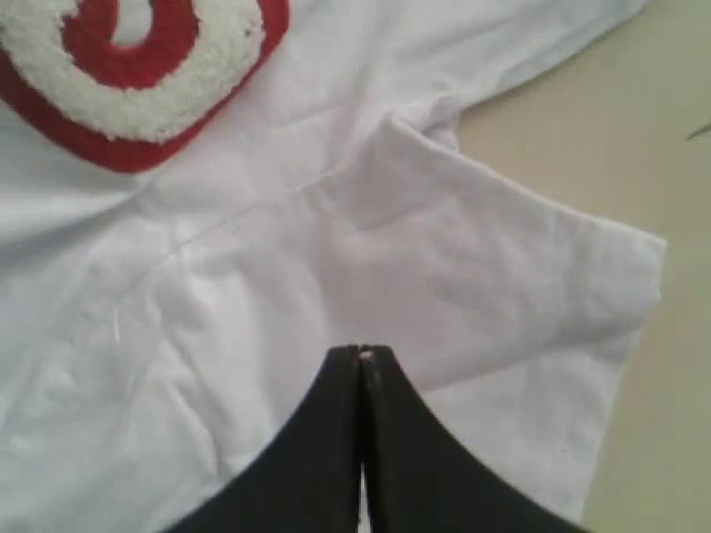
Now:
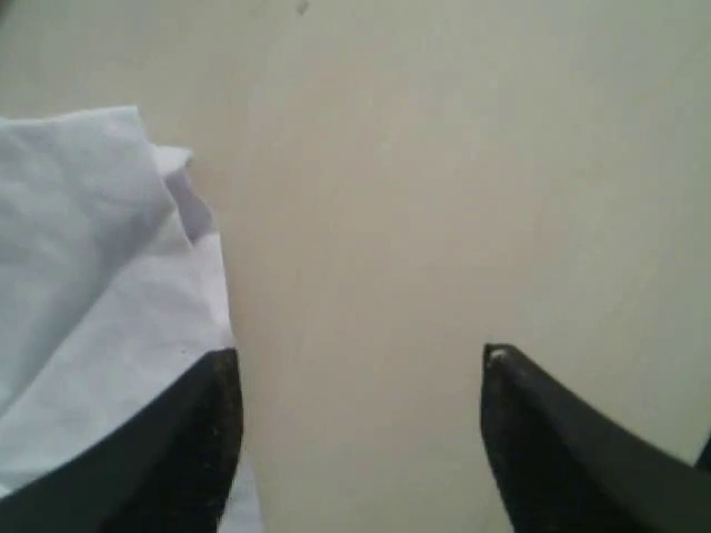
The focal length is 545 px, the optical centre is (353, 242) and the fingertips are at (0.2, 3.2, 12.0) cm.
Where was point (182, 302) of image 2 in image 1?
[589, 403]
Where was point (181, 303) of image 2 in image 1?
[587, 403]
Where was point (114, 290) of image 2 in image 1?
[531, 365]
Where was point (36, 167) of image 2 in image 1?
[548, 246]
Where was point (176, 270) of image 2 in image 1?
[601, 375]
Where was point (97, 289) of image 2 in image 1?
[519, 358]
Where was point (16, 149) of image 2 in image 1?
[542, 225]
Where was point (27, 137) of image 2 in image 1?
[560, 221]
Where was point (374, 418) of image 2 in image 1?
out of view
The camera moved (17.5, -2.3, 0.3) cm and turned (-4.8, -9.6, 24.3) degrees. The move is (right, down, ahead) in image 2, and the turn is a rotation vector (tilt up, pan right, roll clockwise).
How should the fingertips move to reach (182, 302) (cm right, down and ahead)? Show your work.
Match in image 1: (589, 403)
Lens distortion: small
Corrected for the turn = (589, 403) rotated by (4.8, 9.6, -24.3) degrees = (742, 229)
Parallax in x = 742 - 182 = 560 px
Pixels from centre = 742 - 353 = 389 px
Depth = (focal length * move right - pixels from centre * move ahead) / parallax = (545 * 17.5 - 389 * 0.3) / 560 = (9537.5 - 116.7) / 560 = 9420.8 / 560 = 16.8 cm
Right of the camera = (x - centre x) * depth / focal length = (182 - 353) * 16.8 / 545 = -5.3 cm
Down from the camera = (y - centre y) * depth / focal length = (302 - 242) * 16.8 / 545 = 1.8 cm
Offset = (right, down, depth) - fingertips = (-5.3, 1.8, 16.8) - (0.2, 3.2, 12.0) = (-5.5, -1.4, 4.8) cm
Between the fingers? no
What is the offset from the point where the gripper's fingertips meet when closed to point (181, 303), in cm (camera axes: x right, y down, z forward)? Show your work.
Match in image 1: (587, 403)
Lens distortion: small
Corrected for the turn = (587, 403) rotated by (4.8, 9.6, -24.3) degrees = (740, 230)
Parallax in x = 740 - 181 = 559 px
Pixels from centre = 740 - 353 = 387 px
Depth = (focal length * move right - pixels from centre * move ahead) / parallax = (545 * 17.5 - 387 * 0.3) / 559 = (9537.5 - 116.1) / 559 = 9421.4 / 559 = 16.9 cm
Right of the camera = (x - centre x) * depth / focal length = (181 - 353) * 16.9 / 545 = -5.3 cm
Down from the camera = (y - centre y) * depth / focal length = (303 - 242) * 16.9 / 545 = 1.9 cm
Offset = (right, down, depth) - fingertips = (-5.3, 1.9, 16.9) - (0.2, 3.2, 12.0) = (-5.5, -1.3, 4.9) cm
Between the fingers? no
